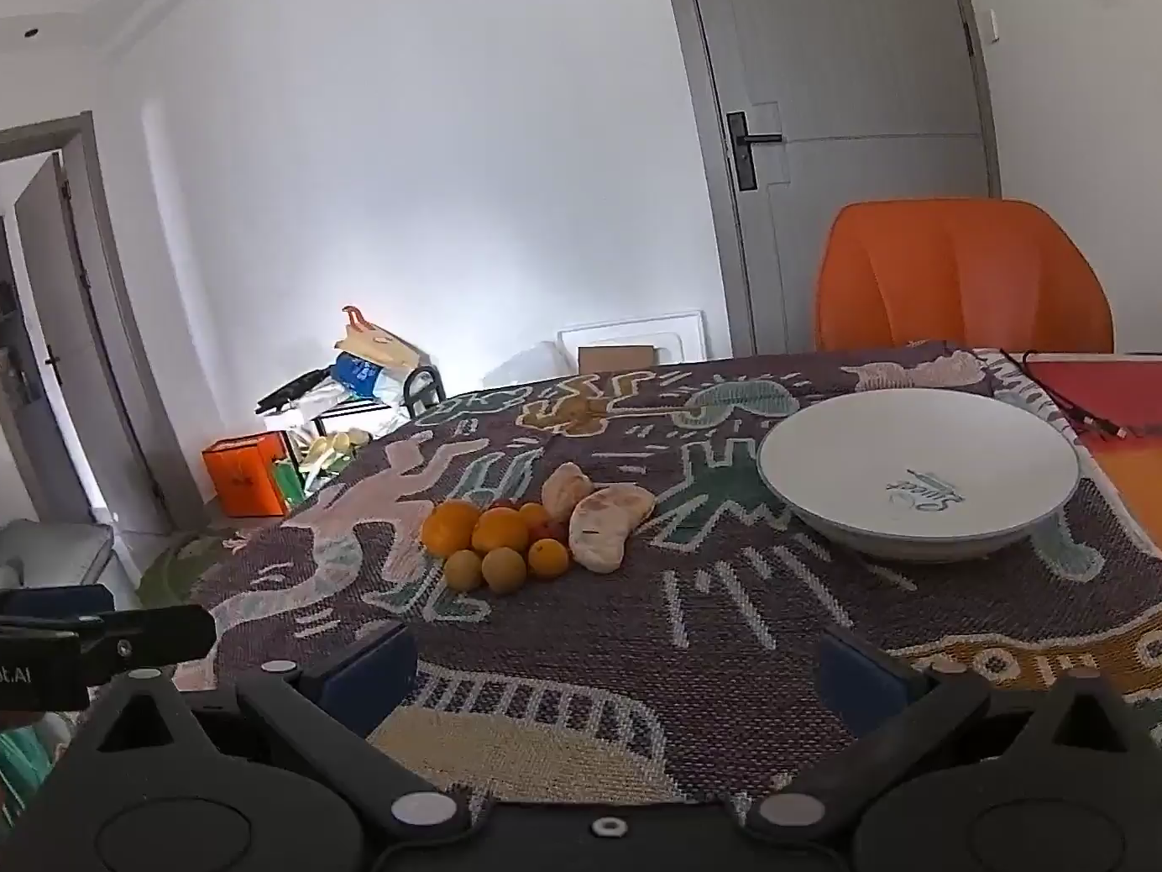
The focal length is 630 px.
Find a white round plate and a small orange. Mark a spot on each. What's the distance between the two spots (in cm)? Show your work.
White round plate: at (902, 475), depth ≈ 38.9 cm
Small orange: at (501, 527), depth ≈ 38.6 cm
Difference in the image plane ≈ 26.6 cm
Depth difference = 38.9 − 38.6 = 0.3 cm
Distance = √(difference in the image plane² + depth difference²) = √(26.6² + 0.3²) = 26.6 cm
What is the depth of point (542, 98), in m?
1.63
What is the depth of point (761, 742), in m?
0.23
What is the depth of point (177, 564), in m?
2.22
